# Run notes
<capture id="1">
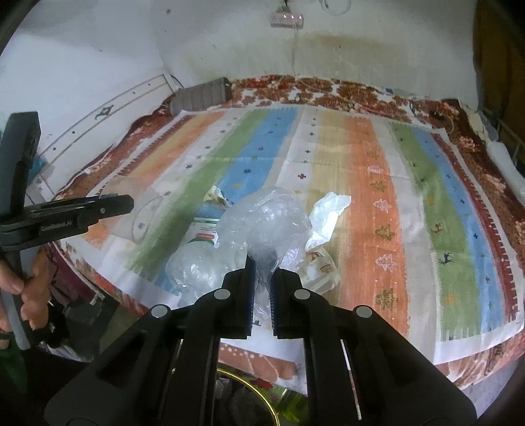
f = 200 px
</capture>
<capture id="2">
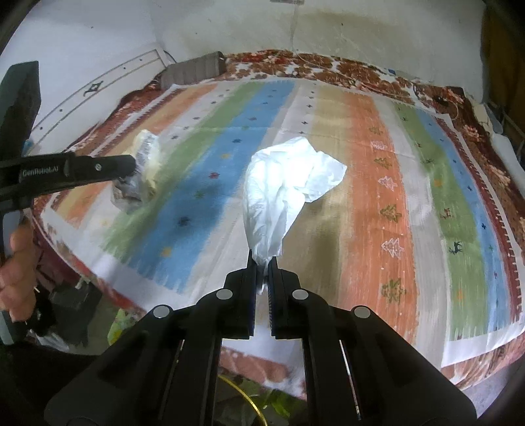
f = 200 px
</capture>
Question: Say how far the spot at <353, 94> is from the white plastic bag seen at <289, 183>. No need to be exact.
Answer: 72 cm.

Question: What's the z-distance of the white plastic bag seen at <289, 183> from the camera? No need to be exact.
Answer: 14 cm.

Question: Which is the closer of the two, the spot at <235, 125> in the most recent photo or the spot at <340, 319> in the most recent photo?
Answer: The spot at <340, 319> in the most recent photo.

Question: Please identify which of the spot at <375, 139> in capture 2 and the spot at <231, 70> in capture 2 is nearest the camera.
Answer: The spot at <375, 139> in capture 2.

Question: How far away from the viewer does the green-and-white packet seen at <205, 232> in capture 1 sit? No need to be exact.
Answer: 36 cm.

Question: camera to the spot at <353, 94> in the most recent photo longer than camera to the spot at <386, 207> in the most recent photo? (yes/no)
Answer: Yes.

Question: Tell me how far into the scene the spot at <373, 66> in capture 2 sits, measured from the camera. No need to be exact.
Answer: 73 cm.

